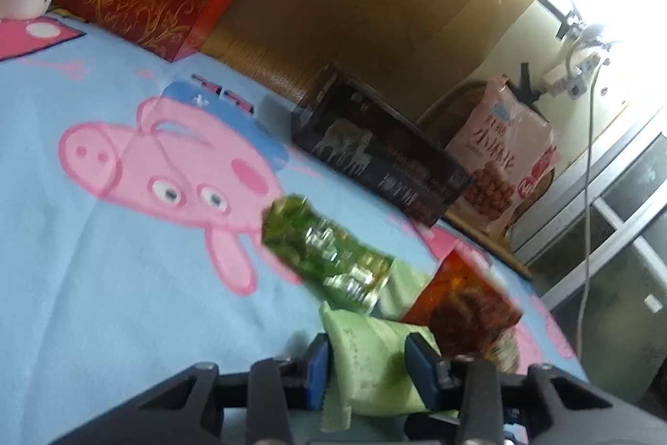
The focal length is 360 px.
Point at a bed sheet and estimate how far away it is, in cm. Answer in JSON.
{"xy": [108, 295], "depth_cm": 10.8}
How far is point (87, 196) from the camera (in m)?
0.12
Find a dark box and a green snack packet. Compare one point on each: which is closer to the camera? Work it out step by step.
Dark box: at (343, 123), depth ≈ 33.5 cm
Green snack packet: at (349, 271), depth ≈ 22.1 cm
Depths: 22.1 < 33.5
Answer: green snack packet
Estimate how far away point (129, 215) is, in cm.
13.8
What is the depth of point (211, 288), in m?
0.15
